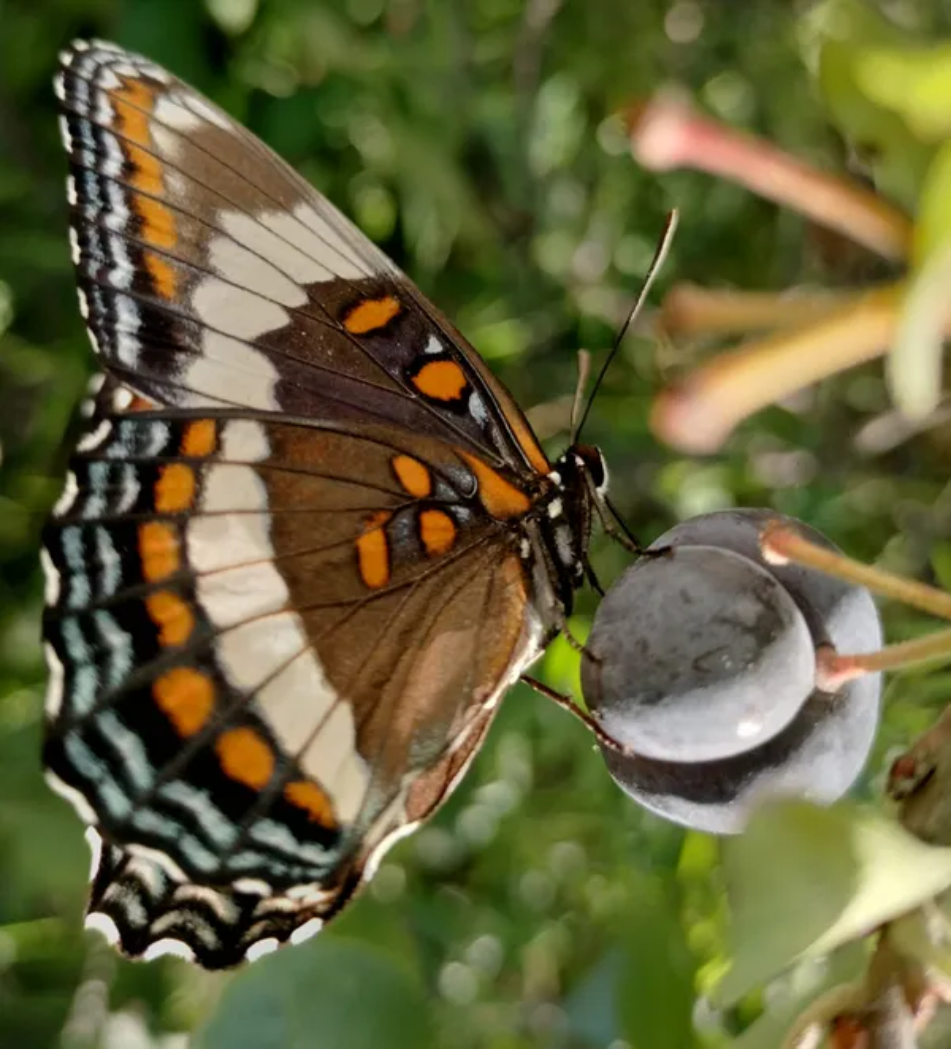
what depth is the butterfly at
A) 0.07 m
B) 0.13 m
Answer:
B)
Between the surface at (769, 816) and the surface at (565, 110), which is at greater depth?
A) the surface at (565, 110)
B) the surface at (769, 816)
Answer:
A)
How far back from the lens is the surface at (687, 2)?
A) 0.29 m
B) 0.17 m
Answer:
B)
